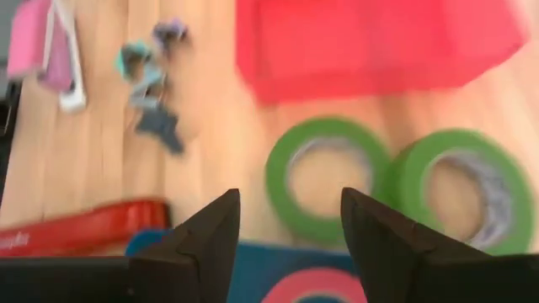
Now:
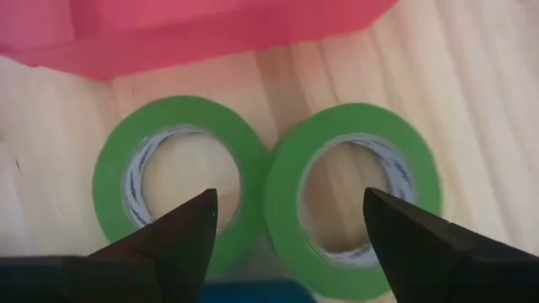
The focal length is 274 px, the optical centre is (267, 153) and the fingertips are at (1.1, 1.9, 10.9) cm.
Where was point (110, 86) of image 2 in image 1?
[276, 110]
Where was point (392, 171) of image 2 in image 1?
[490, 182]
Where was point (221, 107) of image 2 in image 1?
[355, 128]
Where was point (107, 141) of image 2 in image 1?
[275, 144]
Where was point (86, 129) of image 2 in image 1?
[255, 137]
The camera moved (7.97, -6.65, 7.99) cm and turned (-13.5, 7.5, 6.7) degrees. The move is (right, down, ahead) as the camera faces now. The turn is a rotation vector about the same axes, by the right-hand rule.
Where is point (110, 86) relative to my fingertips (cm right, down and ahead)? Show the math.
In image 1: (276, 110)
Lens distortion: small
Without the rotation = (276, 110) rotated by (13.5, -7.5, -6.7) degrees = (230, 41)
Shift in x = 230 − 110 = 120 px
Pixels from centre = 230 − 267 = -37 px
Depth = (focal length × move right − pixels from centre × move ahead) ÷ shift = (274 × 7.97 − (-37) × 7.99) ÷ 120 = (2183.78 − (-295.63)) ÷ 120 = 2479.41 ÷ 120 = 20.7 cm
Right of the camera = (x − centre x) × depth ÷ focal length = (110 − 267) × 20.7 ÷ 274 = -11.9 cm
Down from the camera = (y − centre y) × depth ÷ focal length = (86 − 153) × 20.7 ÷ 274 = -5.1 cm
From the fingertips = (right, down, depth) − fingertips = (-11.9, -5.1, 20.7) − (1.1, 1.9, 10.9) = (-13.0, -7.0, 9.8) cm
Is that point where the fingertips would close? no
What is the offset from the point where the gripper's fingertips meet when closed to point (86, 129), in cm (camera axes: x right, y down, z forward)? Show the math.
In image 1: (255, 137)
Lens distortion: small
Without the rotation = (255, 137) rotated by (13.5, -7.5, -6.7) degrees = (211, 73)
Shift in x = 211 − 86 = 125 px
Pixels from centre = 211 − 267 = -56 px
Depth = (focal length × move right − pixels from centre × move ahead) ÷ shift = (274 × 7.97 − (-56) × 7.99) ÷ 125 = (2183.78 − (-447.44)) ÷ 125 = 2631.22 ÷ 125 = 21.0 cm
Right of the camera = (x − centre x) × depth ÷ focal length = (86 − 267) × 21.0 ÷ 274 = -13.9 cm
Down from the camera = (y − centre y) × depth ÷ focal length = (129 − 153) × 21.0 ÷ 274 = -1.8 cm
From the fingertips = (right, down, depth) − fingertips = (-13.9, -1.8, 21.0) − (1.1, 1.9, 10.9) = (-15.0, -3.7, 10.1) cm
Is that point where the fingertips would close? no
